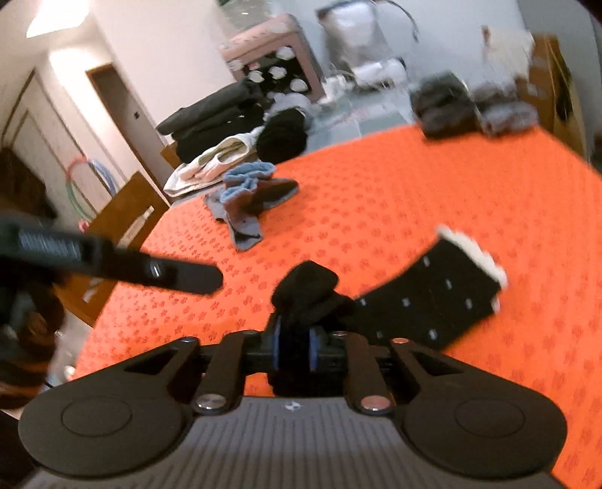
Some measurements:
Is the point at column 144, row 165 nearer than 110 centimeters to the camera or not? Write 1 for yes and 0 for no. 0
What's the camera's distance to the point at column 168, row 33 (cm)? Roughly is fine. approx. 88 centimeters
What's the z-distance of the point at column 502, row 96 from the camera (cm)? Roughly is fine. approx. 28 centimeters
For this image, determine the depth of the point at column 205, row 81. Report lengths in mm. approx. 1044 millimeters
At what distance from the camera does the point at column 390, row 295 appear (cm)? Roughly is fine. approx. 21 centimeters
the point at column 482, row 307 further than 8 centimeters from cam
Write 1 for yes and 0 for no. 1
